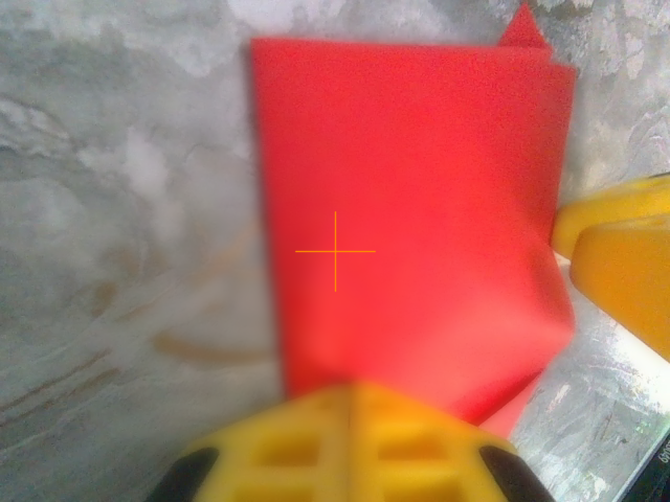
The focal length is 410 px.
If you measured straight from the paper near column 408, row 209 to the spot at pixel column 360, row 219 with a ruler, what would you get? Taking depth into account, the paper near column 408, row 209 and the spot at pixel column 360, row 219 are 13 mm apart.
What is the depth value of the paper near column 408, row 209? From where the picture was taken, the paper near column 408, row 209 is about 87 mm away.
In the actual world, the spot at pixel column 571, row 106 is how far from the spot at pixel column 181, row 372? The 3D distance between the spot at pixel column 571, row 106 and the spot at pixel column 181, row 372 comes to 120 mm.
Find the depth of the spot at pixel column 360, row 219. The spot at pixel column 360, row 219 has a depth from the camera of 81 mm.
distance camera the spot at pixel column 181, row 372 The spot at pixel column 181, row 372 sits 69 mm from the camera.
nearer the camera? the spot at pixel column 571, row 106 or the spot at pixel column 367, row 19 The spot at pixel column 571, row 106 and the spot at pixel column 367, row 19 differ in depth, and the closer of them is the spot at pixel column 367, row 19.
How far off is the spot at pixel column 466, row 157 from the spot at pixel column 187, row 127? The distance separating the spot at pixel column 187, row 127 and the spot at pixel column 466, row 157 is roughly 61 mm.
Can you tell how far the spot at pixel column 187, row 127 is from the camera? From the lens, the spot at pixel column 187, row 127 is about 61 mm away.
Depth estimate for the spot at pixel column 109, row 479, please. From the lens, the spot at pixel column 109, row 479 is about 67 mm away.
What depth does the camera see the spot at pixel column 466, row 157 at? The distance from the camera to the spot at pixel column 466, row 157 is 93 mm.
